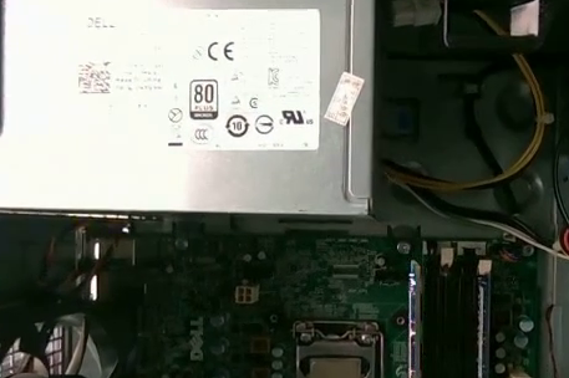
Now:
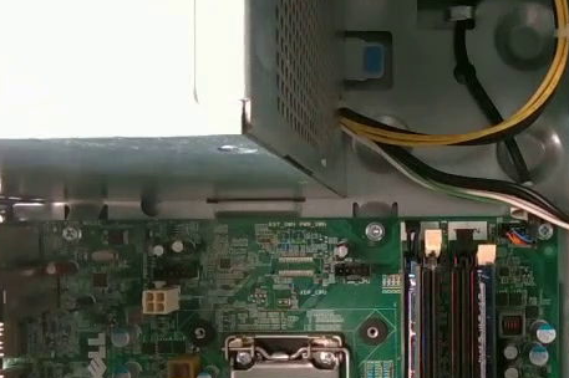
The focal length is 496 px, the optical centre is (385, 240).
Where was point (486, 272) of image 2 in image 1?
[484, 279]
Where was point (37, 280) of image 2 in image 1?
[158, 276]
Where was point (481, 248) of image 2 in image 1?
[481, 261]
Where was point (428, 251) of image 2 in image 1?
[443, 264]
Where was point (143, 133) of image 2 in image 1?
[320, 214]
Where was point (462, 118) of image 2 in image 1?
[470, 165]
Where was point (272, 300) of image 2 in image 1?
[327, 295]
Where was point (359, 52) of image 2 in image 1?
[394, 114]
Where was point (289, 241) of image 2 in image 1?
[341, 253]
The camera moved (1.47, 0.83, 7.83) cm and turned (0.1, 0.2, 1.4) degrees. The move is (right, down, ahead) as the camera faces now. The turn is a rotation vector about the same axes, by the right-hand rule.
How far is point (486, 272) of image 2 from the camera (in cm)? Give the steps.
In image 1: (484, 279)
Lens distortion: small
Corrected for the turn = (484, 279) rotated by (-0.1, -0.2, -1.4) degrees = (483, 277)
Shift in y = 277 - 272 = 5 px, too small to triangulate
Depth by eye ≈ 19.5 cm
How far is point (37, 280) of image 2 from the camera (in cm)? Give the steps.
In image 1: (158, 276)
Lens distortion: small
Corrected for the turn = (158, 276) rotated by (-0.1, -0.2, -1.4) degrees = (157, 282)
Shift in x = 157 - 37 = 120 px
Pixels from centre = 157 - 385 = -228 px
Depth = (focal length · move right - pixels from centre · move ahead) / shift = (496 · 1.47 - (-228) · 7.83) / 120 = (729.12 - (-1785.24)) / 120 = 2514.36 / 120 = 21.0 cm
